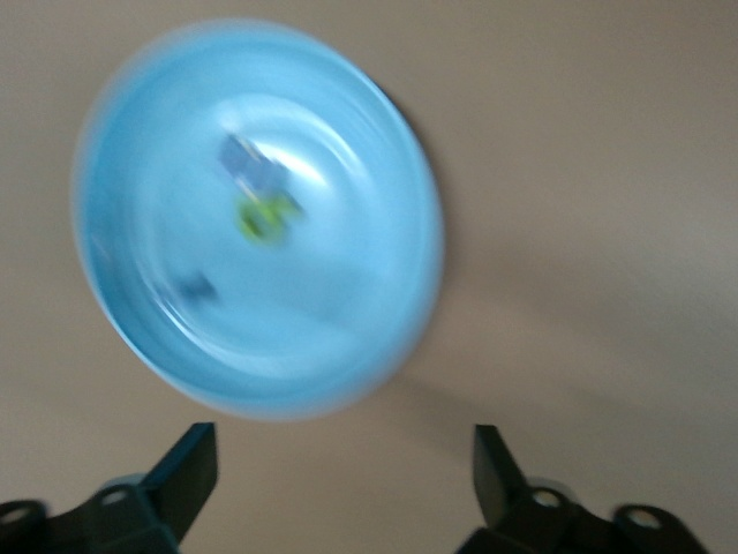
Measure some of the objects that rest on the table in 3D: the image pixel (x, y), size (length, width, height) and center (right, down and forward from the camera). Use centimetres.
1. blue plate: [256, 219], [20.6, 19.5, 2.4], [-6.2, -2.4, 24.4] cm

